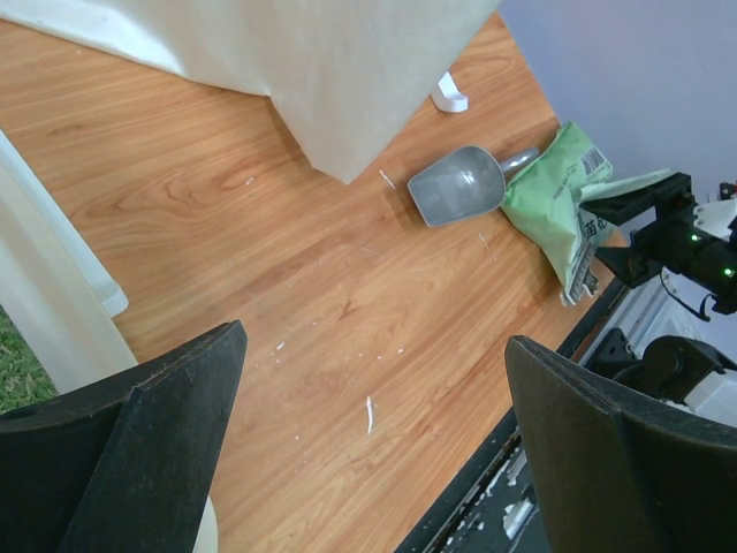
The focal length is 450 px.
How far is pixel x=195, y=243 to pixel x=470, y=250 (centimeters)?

31.3 cm.

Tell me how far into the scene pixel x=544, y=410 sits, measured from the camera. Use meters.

0.112 m.

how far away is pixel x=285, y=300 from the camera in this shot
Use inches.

15.9 in.

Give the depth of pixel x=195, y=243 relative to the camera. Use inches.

14.7 in.

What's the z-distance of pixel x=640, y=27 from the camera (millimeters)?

638 mm.

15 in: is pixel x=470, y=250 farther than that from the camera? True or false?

True.

